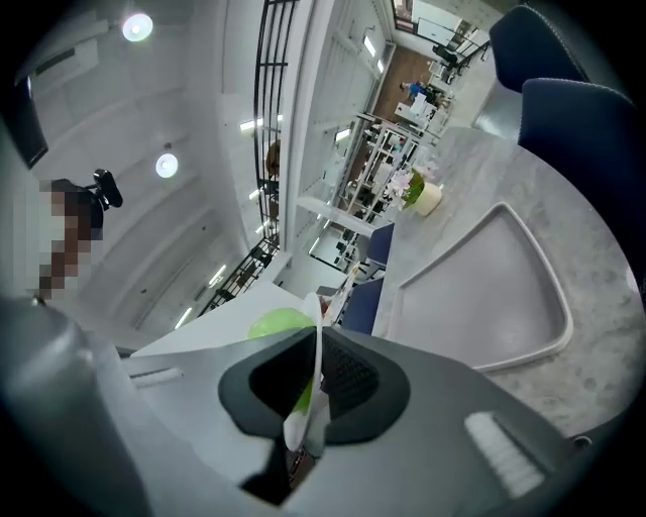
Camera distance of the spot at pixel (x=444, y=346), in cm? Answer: around 22.3cm
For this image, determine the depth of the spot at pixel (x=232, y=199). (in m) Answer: around 4.988m
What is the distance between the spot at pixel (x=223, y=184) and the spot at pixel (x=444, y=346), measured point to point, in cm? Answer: around 609.6cm
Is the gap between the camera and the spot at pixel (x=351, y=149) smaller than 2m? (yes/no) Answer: no
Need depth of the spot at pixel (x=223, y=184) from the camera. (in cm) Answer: around 446.9cm
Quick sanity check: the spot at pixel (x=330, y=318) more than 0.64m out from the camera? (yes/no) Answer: yes
